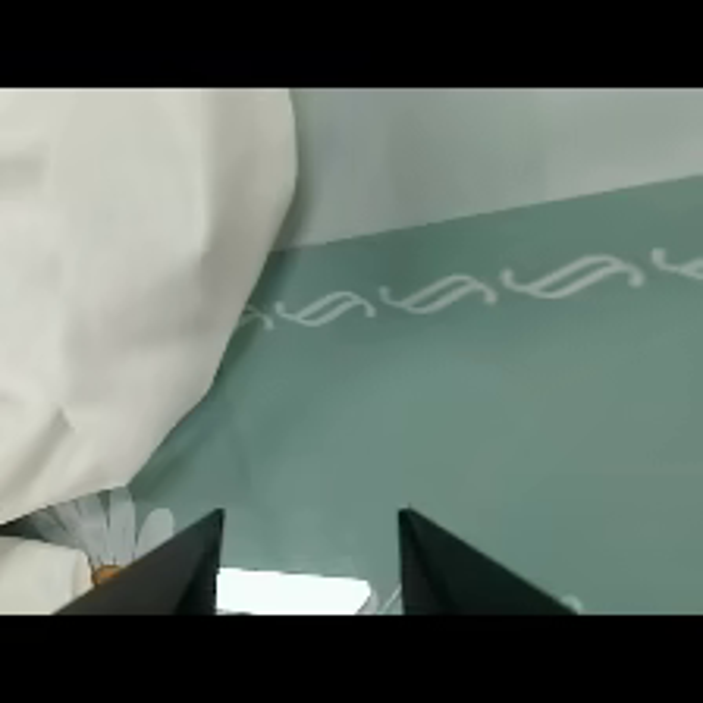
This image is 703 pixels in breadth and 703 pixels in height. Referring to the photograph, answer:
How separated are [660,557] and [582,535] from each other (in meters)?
0.020

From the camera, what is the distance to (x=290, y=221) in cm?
22.1

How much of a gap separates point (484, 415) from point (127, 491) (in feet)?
0.538

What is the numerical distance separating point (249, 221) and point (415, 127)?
0.193 feet

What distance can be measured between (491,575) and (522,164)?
0.335 ft

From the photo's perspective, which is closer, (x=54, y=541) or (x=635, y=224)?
(x=635, y=224)

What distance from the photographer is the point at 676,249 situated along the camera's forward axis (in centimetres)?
17.0

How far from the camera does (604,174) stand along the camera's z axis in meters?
0.173

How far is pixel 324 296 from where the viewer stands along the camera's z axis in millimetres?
223

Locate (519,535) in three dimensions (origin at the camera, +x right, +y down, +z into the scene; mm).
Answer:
(64, 43, 216)

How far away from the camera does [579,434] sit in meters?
0.196

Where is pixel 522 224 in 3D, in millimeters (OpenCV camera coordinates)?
(56, -43, 186)

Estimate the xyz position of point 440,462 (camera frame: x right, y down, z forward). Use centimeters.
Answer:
(4.2, 2.2, 22.1)

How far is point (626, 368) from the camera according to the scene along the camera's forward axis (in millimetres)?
184

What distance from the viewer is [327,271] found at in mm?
219

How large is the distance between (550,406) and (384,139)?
0.086m

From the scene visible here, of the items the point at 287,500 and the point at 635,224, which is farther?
the point at 287,500

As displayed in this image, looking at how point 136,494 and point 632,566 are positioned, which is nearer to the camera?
point 632,566

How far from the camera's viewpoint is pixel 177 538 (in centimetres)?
17.0

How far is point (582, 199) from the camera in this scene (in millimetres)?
177

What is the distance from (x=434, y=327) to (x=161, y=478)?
13.7 cm
